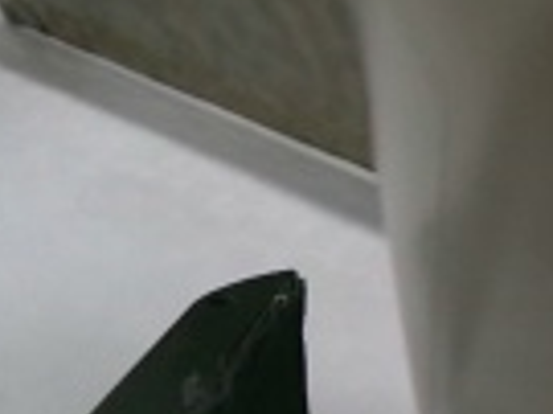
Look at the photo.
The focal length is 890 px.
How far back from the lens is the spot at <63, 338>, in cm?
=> approximately 28.5 cm
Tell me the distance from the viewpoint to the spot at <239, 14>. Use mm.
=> approximately 295 mm
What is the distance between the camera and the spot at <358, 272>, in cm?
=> approximately 27.7 cm
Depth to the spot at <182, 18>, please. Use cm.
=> approximately 32.0 cm
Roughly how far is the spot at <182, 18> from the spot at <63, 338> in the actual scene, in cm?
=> approximately 11.2 cm
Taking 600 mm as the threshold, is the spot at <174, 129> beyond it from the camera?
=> no
